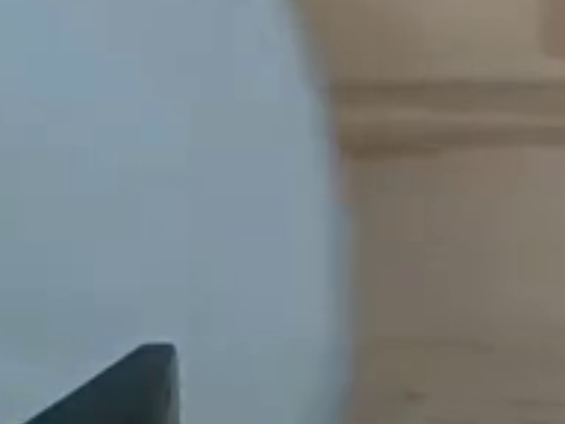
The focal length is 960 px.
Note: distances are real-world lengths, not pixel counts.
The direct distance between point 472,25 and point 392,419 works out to 3 in.
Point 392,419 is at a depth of 7 in.
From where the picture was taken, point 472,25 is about 6 in away.
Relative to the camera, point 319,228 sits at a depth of 7 in.
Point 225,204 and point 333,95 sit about 1 in from each other.
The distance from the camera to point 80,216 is 7 in.
